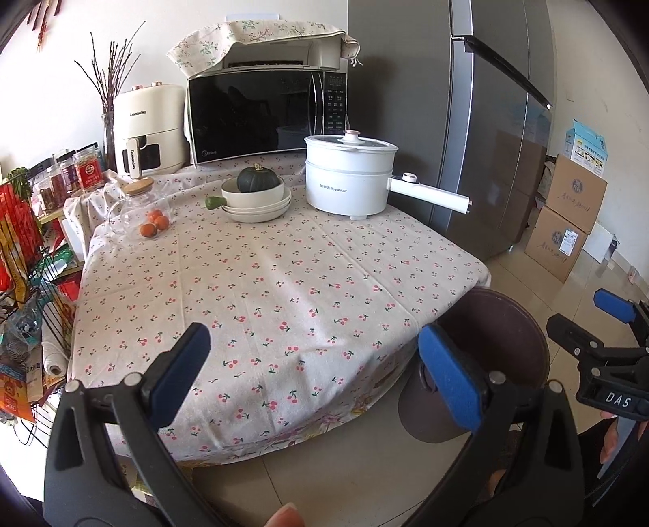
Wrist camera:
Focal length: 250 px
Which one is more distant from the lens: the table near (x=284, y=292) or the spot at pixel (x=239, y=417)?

The table near (x=284, y=292).

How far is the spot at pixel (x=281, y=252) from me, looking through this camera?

18.1 inches.

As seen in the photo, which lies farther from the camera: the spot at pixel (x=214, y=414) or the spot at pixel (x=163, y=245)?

The spot at pixel (x=163, y=245).

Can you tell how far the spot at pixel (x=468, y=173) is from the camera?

21.6 inches.

